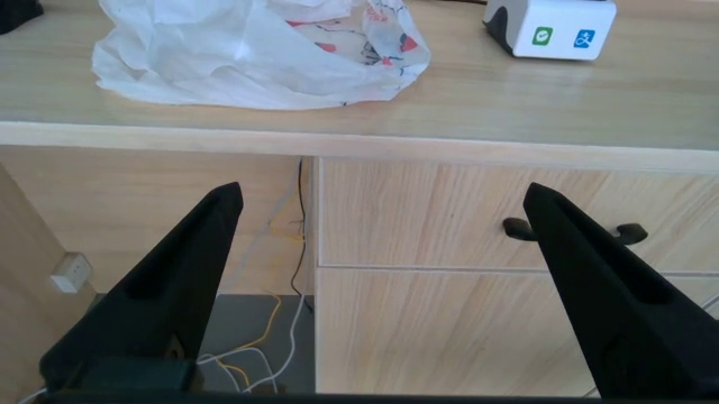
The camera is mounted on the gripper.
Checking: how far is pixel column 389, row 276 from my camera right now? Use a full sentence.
In this image, the depth of pixel column 389, row 276 is roughly 36.3 centimeters.
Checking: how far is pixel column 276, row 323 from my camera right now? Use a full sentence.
In this image, the depth of pixel column 276, row 323 is roughly 117.6 centimeters.
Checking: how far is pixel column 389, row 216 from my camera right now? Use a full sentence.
In this image, the depth of pixel column 389, row 216 is roughly 30.5 centimeters.
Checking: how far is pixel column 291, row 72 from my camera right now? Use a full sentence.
In this image, the depth of pixel column 291, row 72 is roughly 26.6 centimeters.
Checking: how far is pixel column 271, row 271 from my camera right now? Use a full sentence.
In this image, the depth of pixel column 271, row 271 is roughly 115.7 centimeters.
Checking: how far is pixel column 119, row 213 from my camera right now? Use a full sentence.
In this image, the depth of pixel column 119, row 213 is roughly 97.3 centimeters.
